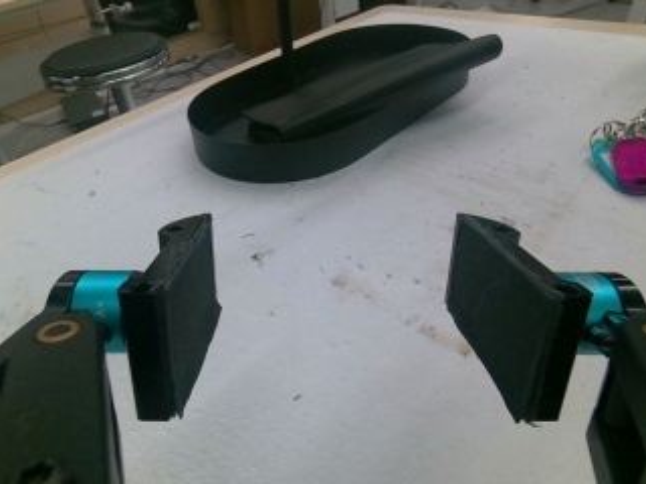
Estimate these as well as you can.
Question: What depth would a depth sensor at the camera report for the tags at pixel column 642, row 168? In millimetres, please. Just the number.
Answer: 270

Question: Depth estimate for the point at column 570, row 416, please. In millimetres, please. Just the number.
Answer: 167

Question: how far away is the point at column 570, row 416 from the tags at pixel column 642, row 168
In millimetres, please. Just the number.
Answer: 178

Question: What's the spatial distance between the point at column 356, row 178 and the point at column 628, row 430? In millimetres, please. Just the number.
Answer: 245

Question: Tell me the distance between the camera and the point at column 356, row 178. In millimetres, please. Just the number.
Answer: 303

